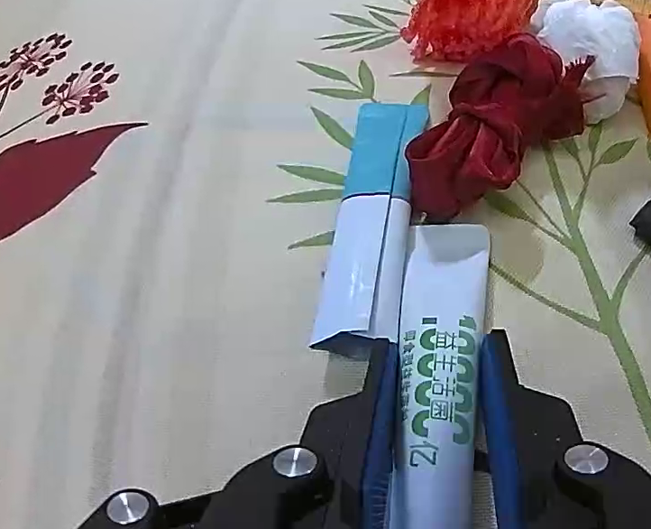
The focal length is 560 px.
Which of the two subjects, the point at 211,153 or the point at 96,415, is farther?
the point at 211,153

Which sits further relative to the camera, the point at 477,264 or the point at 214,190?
the point at 214,190

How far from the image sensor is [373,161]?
0.521 feet

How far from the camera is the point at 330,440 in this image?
90 mm

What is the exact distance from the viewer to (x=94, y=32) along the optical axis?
258 mm

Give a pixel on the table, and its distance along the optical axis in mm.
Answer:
(68,244), 166 mm

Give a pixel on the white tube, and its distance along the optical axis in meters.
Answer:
(435, 407), 0.109 meters

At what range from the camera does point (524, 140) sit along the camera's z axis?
15.0cm

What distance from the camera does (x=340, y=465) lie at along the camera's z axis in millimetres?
83

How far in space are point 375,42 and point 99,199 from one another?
0.123m

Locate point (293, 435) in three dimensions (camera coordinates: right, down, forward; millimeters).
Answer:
(-8, 38, 121)

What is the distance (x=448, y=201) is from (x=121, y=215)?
0.103 meters

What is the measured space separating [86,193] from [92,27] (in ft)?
0.449

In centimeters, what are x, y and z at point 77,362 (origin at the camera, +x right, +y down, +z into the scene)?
(-6.9, 2.7, 14.0)

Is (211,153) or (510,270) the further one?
(211,153)

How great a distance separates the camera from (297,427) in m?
0.123

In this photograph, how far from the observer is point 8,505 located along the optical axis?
0.116 m

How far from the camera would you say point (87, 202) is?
6.95 inches

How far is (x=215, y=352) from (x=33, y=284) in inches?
2.76
